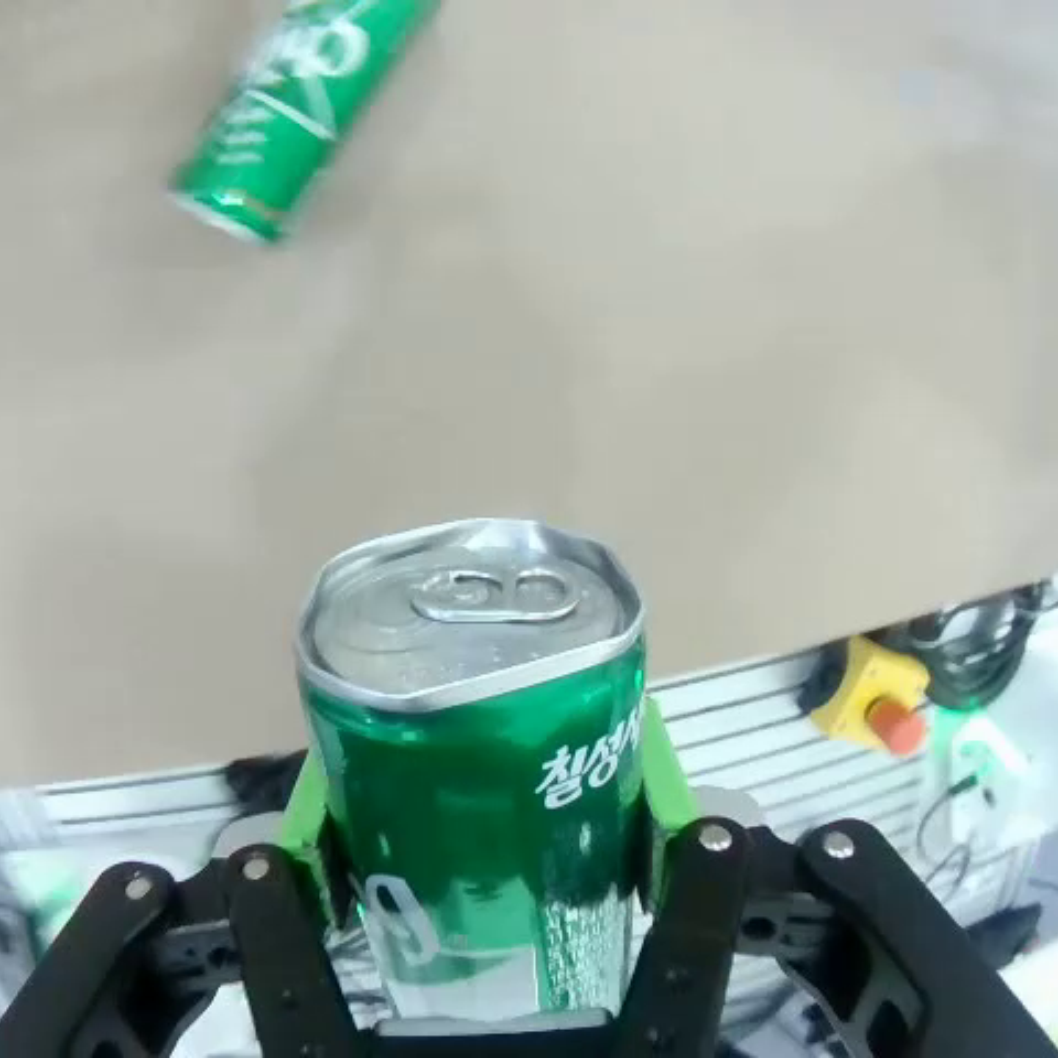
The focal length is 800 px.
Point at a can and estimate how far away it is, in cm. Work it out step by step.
Position in the image: (472, 651)
Edges: (325, 770), (638, 770)
Apparent size = 638 - 325 = 313 px
Physical size ~ 4.6 cm
Distance = focal length * physical size / apparent size = 800 * 4.6 / 313 = 11.8 cm
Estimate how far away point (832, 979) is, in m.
0.090
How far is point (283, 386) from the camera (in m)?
0.351
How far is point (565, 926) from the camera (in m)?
0.116
